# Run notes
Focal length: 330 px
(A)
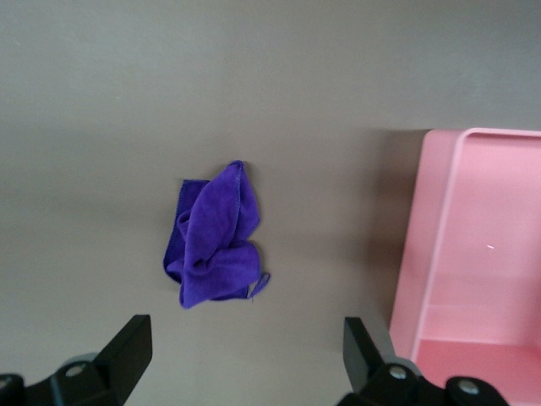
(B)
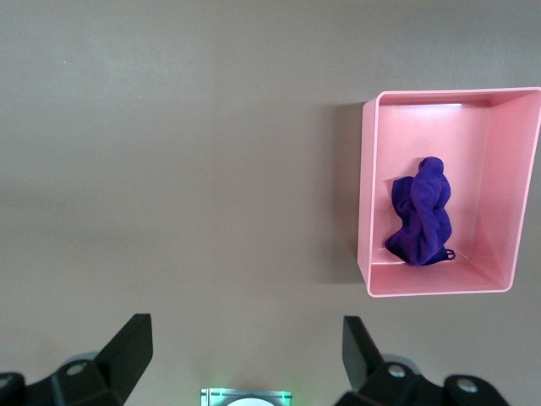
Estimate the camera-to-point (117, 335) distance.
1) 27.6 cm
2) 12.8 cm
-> 2) 12.8 cm
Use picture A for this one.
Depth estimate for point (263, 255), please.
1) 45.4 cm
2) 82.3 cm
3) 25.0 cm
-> 1) 45.4 cm
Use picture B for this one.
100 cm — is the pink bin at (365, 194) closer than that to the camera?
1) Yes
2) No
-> 1) Yes
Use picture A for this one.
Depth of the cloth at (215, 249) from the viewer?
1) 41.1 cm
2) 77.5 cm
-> 1) 41.1 cm
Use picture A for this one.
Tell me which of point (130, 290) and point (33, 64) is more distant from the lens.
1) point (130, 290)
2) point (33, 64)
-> 1) point (130, 290)
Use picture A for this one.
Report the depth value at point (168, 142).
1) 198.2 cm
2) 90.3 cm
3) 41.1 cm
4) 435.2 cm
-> 3) 41.1 cm
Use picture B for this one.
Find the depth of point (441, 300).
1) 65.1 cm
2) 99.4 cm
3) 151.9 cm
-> 1) 65.1 cm
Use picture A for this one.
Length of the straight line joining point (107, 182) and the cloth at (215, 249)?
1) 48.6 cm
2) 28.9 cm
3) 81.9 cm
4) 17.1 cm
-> 4) 17.1 cm
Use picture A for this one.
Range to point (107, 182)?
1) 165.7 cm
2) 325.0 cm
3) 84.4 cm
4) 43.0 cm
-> 4) 43.0 cm
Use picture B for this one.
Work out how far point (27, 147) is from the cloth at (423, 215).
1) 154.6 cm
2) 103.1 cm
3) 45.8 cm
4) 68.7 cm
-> 4) 68.7 cm
